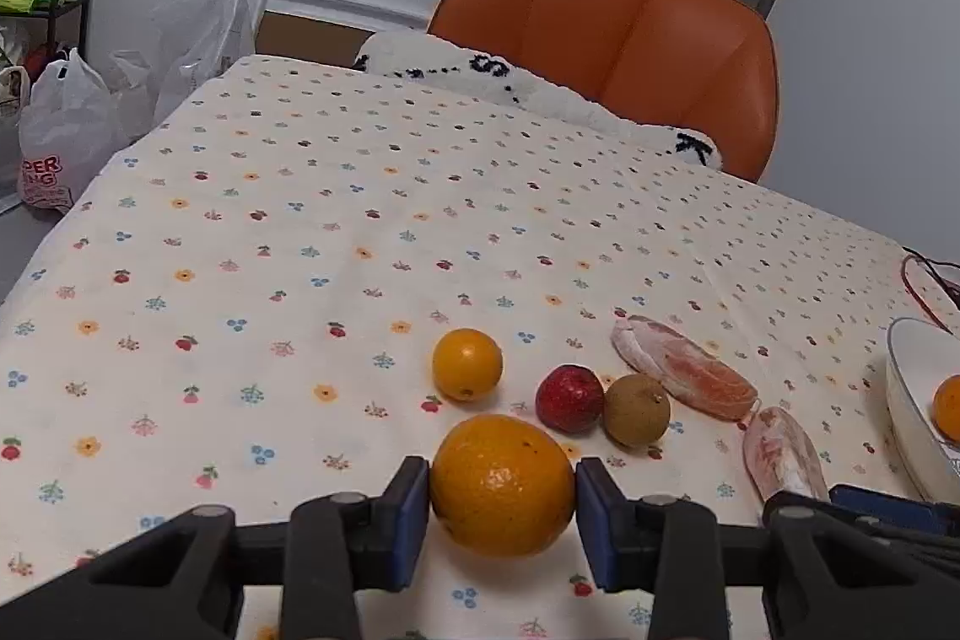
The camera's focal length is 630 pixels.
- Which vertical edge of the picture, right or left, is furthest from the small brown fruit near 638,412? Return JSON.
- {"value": "left"}
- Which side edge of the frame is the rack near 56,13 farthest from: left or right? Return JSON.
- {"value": "right"}
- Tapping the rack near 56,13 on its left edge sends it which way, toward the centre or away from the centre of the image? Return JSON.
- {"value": "toward the centre"}
